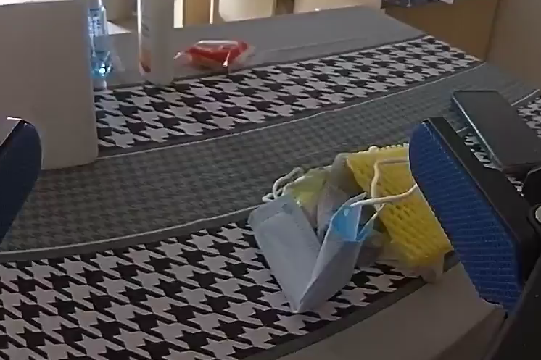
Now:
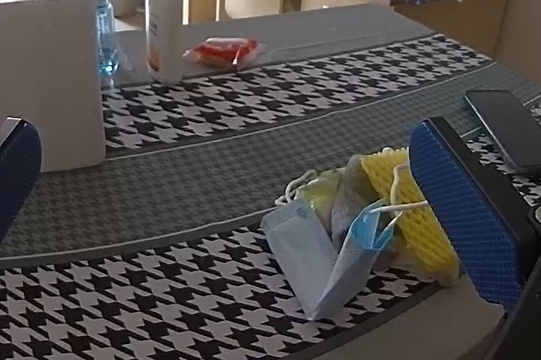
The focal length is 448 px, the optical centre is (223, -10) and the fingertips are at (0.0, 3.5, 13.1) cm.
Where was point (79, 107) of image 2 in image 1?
[73, 108]
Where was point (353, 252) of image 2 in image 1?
[334, 245]
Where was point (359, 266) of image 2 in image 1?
[341, 260]
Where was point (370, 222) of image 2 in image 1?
[352, 217]
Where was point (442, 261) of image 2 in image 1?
[424, 256]
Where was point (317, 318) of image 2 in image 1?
[302, 311]
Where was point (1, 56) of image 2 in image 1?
out of view
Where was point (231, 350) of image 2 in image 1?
[218, 342]
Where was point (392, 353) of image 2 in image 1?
[377, 347]
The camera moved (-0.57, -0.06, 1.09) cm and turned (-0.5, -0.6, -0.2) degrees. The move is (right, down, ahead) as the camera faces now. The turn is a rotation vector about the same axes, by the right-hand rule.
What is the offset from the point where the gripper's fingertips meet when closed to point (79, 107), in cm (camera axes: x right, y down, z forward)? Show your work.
Same point in image 1: (73, 108)
Lens distortion: too large to triangulate
Estimated depth ≈ 32.8 cm
Right of the camera ≈ -11.2 cm
Down from the camera ≈ 9.1 cm
Offset = (right, down, depth) - fingertips = (-11.2, 9.1, 32.8) - (0.0, 3.5, 13.1) = (-11.2, 5.6, 19.7) cm
Between the fingers? no
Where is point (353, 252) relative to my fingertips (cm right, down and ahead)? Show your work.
Same point in image 1: (334, 245)
Lens distortion: too large to triangulate
Estimated depth ≈ 18.5 cm
Right of the camera ≈ 6.3 cm
Down from the camera ≈ 12.8 cm
Offset = (right, down, depth) - fingertips = (6.3, 12.8, 18.5) - (0.0, 3.5, 13.1) = (6.3, 9.3, 5.4) cm
Between the fingers? no
